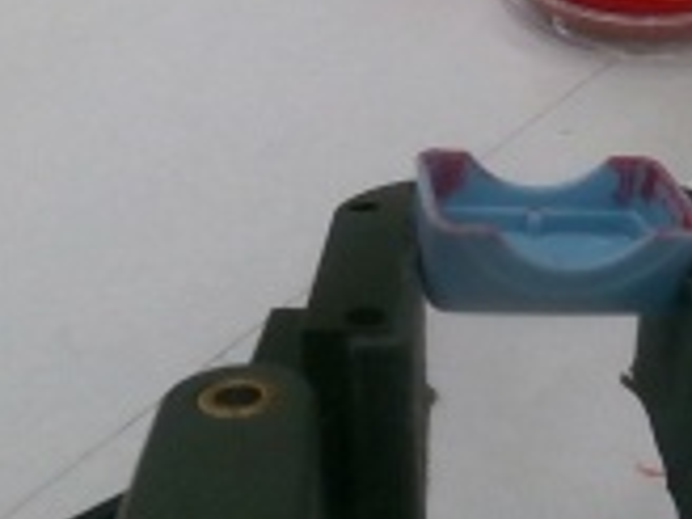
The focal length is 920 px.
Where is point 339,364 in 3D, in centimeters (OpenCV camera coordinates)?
(0.0, 0.9, 8.1)

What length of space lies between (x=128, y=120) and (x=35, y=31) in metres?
0.05

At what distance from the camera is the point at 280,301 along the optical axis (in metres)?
0.19

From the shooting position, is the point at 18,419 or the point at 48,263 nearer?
the point at 18,419

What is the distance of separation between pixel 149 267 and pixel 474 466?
0.09m

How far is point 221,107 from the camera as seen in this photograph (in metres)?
0.24

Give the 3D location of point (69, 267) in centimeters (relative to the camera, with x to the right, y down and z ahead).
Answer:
(-5.9, 0.3, 21.1)

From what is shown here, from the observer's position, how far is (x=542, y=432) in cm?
16.2

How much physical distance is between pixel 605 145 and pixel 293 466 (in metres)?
0.16

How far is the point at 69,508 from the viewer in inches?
6.68

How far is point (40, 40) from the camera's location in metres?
0.27

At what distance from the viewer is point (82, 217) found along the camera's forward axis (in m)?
0.22

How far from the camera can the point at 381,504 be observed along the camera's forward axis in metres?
0.08

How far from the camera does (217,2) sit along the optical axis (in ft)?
0.88

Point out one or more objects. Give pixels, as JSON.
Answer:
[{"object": "small blue cap", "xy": [554, 234]}]

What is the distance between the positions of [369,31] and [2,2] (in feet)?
0.36

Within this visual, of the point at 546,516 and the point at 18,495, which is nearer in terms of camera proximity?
the point at 546,516

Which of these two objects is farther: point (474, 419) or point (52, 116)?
point (52, 116)
